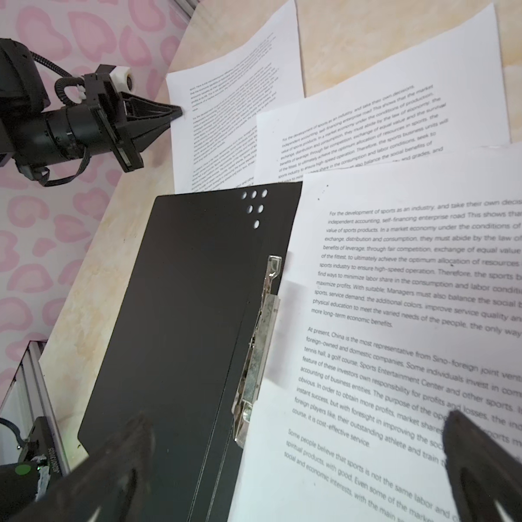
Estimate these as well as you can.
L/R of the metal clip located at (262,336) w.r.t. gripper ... left
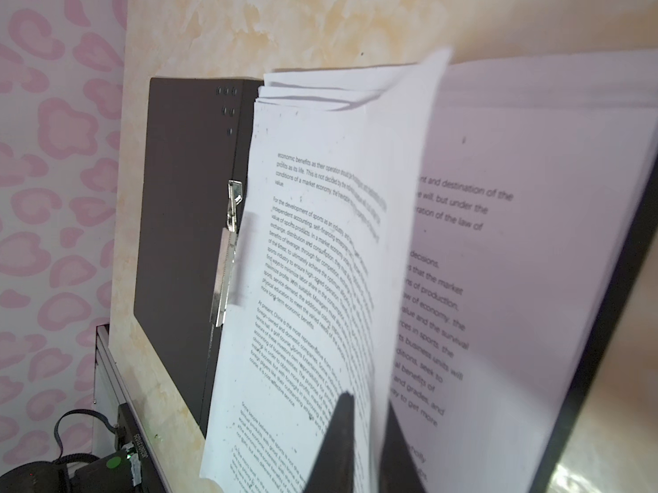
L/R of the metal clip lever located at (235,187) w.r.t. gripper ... left
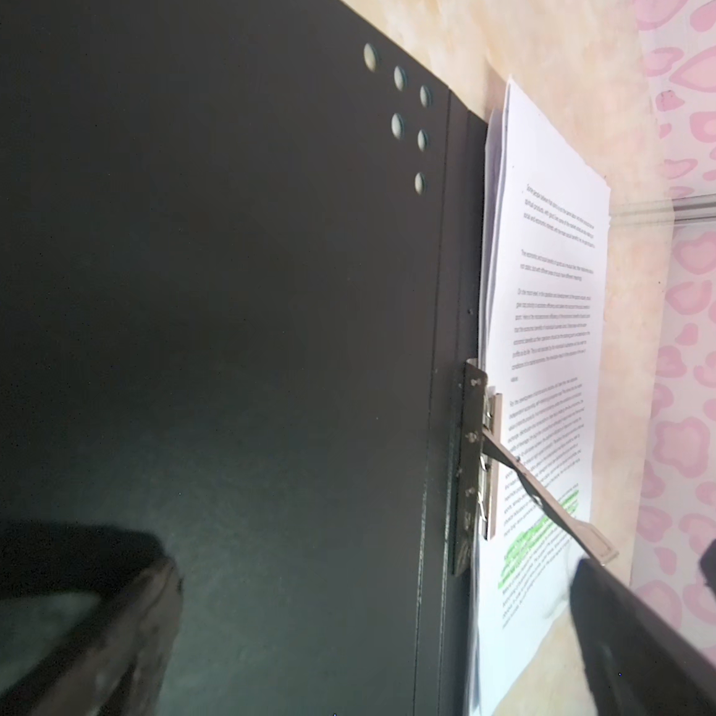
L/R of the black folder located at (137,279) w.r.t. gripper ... left
